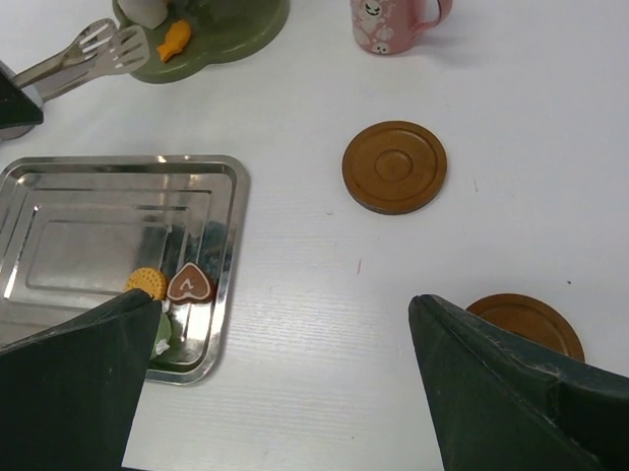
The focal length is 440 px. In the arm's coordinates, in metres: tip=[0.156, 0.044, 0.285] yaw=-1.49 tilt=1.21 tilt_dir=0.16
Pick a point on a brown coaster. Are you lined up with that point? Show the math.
Brown coaster: pixel (395, 159)
Where the gripper would land if it went straight down: (348, 358)
Gap right in the image ≈ 0.060 m
Gap up in the image ≈ 0.205 m
Image right, in the arm's axes = (cos(yaw), sin(yaw)) = (cos(-1.49), sin(-1.49)) = (0.081, -0.997)
Image up, in the arm's axes = (-sin(yaw), cos(yaw)) = (0.997, 0.081)
Move = gap right · image right + gap up · image up = 0.060 · (0.081, -0.997) + 0.205 · (0.997, 0.081) = (0.209, -0.043) m
New position = tip + move = (0.156, 0.044) + (0.209, -0.043) = (0.365, 0.001) m
Length of the move = √(0.209² + (-0.043)²) = 0.213 m
Lined up (within 0.02 m)? 0.213 ≥ 0.02, so no
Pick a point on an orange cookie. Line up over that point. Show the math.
Orange cookie: pixel (150, 278)
Where the gripper would land if it went straight down: (348, 358)
Gap right in the image ≈ -0.209 m
Gap up in the image ≈ 0.086 m
Image right, in the arm's axes = (cos(yaw), sin(yaw)) = (cos(-1.49), sin(-1.49)) = (0.081, -0.997)
Image up, in the arm's axes = (-sin(yaw), cos(yaw)) = (0.997, 0.081)
Move = gap right · image right + gap up · image up = -0.209 · (0.081, -0.997) + 0.086 · (0.997, 0.081) = (0.069, 0.215) m
New position = tip + move = (0.156, 0.044) + (0.069, 0.215) = (0.225, 0.259) m
Length of the move = √(0.069² + 0.215²) = 0.226 m
Lined up to begin with (within 0.02 m)? 0.226 ≥ 0.02, so no
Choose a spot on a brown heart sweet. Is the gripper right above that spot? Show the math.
Brown heart sweet: pixel (192, 288)
Where the gripper would land if it went straight down: (348, 358)
Gap right in the image ≈ -0.160 m
Gap up in the image ≈ 0.073 m
Image right, in the arm's axes = (cos(yaw), sin(yaw)) = (cos(-1.49), sin(-1.49)) = (0.081, -0.997)
Image up, in the arm's axes = (-sin(yaw), cos(yaw)) = (0.997, 0.081)
Move = gap right · image right + gap up · image up = -0.160 · (0.081, -0.997) + 0.073 · (0.997, 0.081) = (0.060, 0.165) m
New position = tip + move = (0.156, 0.044) + (0.060, 0.165) = (0.216, 0.209) m
Length of the move = √(0.060² + 0.165²) = 0.176 m
Lined up (within 0.02 m)? 0.176 ≥ 0.02, so no
